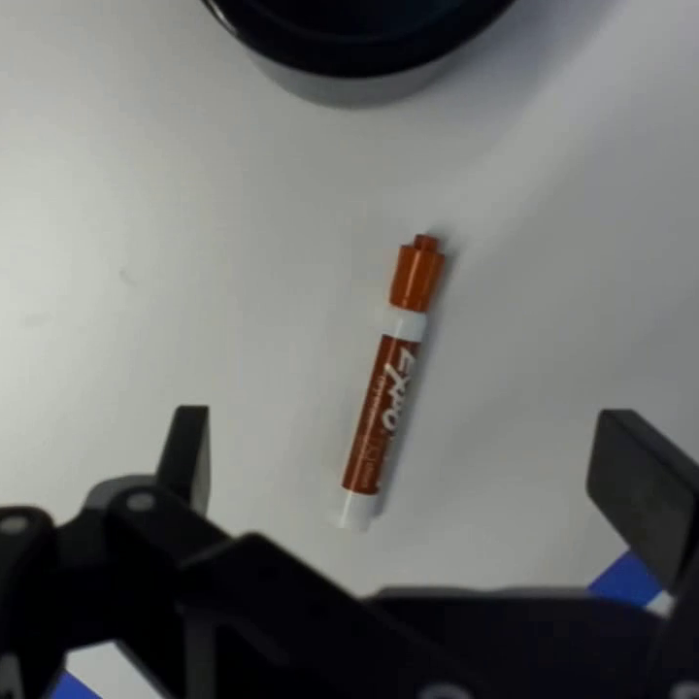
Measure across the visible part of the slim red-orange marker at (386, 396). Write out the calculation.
Real span ≈ 12.1 cm
Endpoints: (354, 526), (427, 235)
Span in pixels = √((427 - 354)² + (526 - 235)²) = 300 px
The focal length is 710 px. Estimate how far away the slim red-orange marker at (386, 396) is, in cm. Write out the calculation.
Distance = focal length × real span / span in pixels = 710 × 12.1 / 300 = 28.6 cm
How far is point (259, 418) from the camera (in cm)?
29.5
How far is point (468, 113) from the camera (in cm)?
26.5
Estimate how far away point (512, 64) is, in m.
0.260
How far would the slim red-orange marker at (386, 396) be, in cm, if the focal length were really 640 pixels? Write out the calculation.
Distance = focal length × real span / span in pixels = 640 × 12.1 / 300 = 25.8 cm
